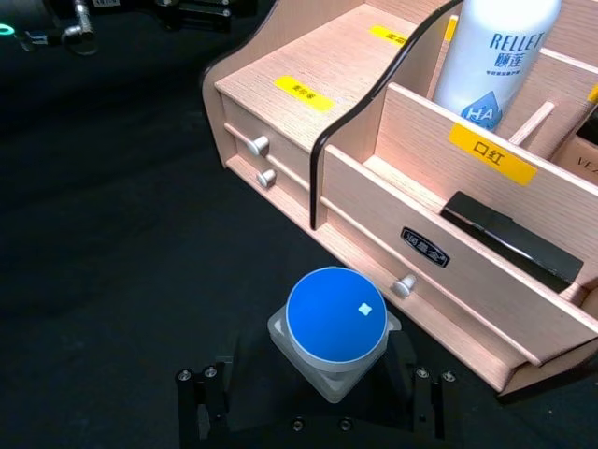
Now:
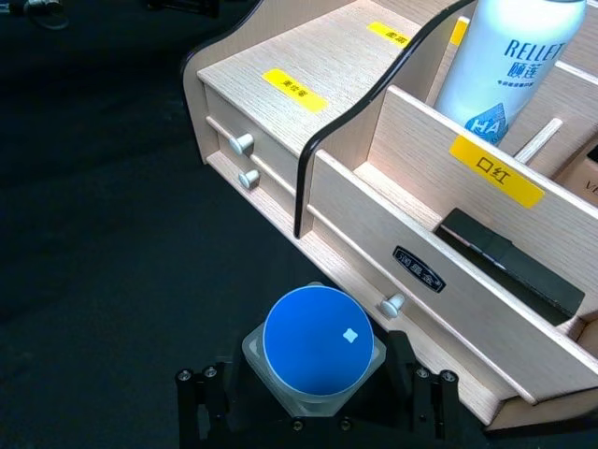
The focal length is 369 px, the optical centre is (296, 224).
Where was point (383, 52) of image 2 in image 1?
[383, 53]
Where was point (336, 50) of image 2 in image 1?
[340, 54]
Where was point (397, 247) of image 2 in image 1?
[404, 228]
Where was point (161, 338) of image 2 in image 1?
[194, 325]
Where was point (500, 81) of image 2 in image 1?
[488, 72]
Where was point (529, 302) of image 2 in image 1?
[531, 273]
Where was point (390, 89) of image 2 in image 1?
[390, 86]
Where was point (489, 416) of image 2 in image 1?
[501, 384]
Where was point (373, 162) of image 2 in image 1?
[380, 155]
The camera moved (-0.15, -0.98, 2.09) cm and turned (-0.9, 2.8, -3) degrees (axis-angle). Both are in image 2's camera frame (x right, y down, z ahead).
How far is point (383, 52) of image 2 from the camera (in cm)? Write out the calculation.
In image 1: (383, 53)
Lens distortion: small
With the camera's turn undone = (383, 53) rotated by (0.9, -2.8, 3) degrees = (374, 52)
Disparity in x = 374 - 383 = -9 px, too small to triangulate
Estimated depth ~ 26.7 cm
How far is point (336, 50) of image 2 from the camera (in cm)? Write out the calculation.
In image 1: (340, 54)
Lens distortion: small
With the camera's turn undone = (340, 54) rotated by (0.9, -2.8, 3) degrees = (331, 50)
Disparity in x = 331 - 336 = -5 px, too small to triangulate
Estimated depth ~ 26.6 cm
